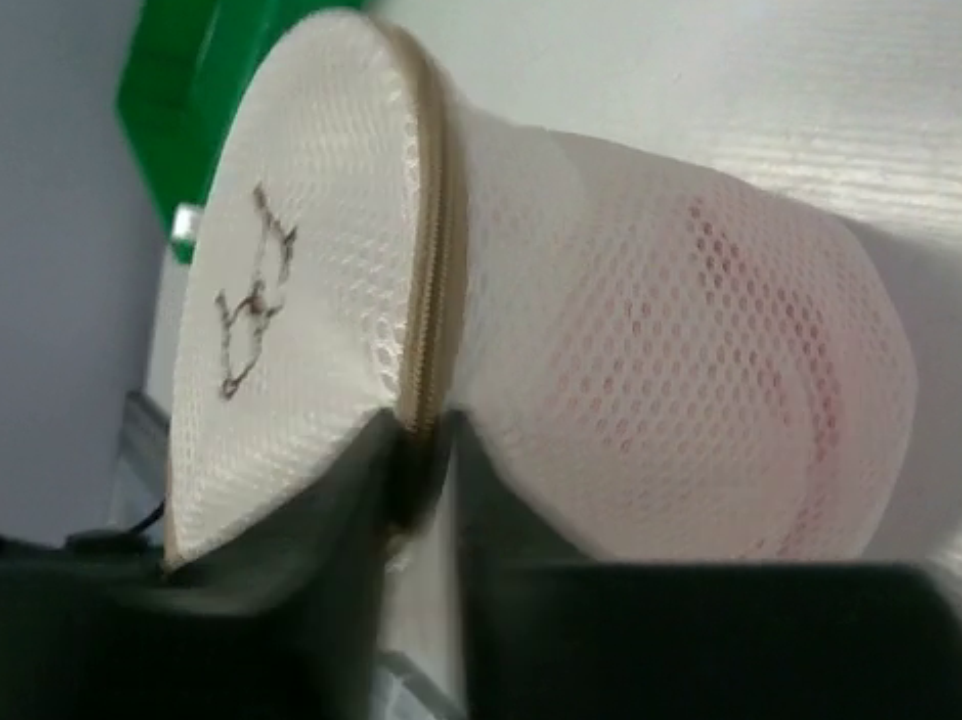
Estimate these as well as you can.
Question: In gripper-forward terms, how far away is the bag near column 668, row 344 from the tips? Use inches. Digits only.
Answer: 0.9

Question: Which side would I find the bag on relative to my fingers, left or right?
Answer: right

